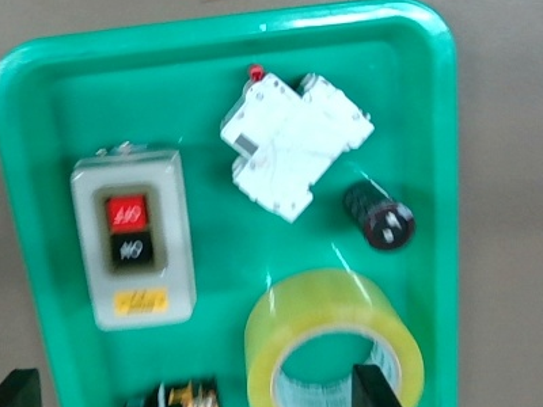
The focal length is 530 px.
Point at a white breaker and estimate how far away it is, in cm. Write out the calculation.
Pixel: (287, 134)
Endpoints: (240, 187), (331, 84)
Span in pixels = sqrt((331 - 240)^2 + (187 - 84)^2) = 137 px
Actual span ≈ 7.6 cm
Depth = focal length * actual span / span in pixels = 530 * 7.6 / 137 = 29.4 cm
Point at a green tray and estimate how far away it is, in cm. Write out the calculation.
Pixel: (75, 94)
Endpoints: (32, 283), (456, 232)
Span in pixels = sqrt((456 - 32)^2 + (283 - 232)^2) = 427 px
Actual span ≈ 26.1 cm
Depth = focal length * actual span / span in pixels = 530 * 26.1 / 427 = 32.4 cm
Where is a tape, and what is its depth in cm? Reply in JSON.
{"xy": [319, 307], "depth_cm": 31.6}
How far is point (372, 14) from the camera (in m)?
0.287
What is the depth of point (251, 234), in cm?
34.8
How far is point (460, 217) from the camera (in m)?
0.352
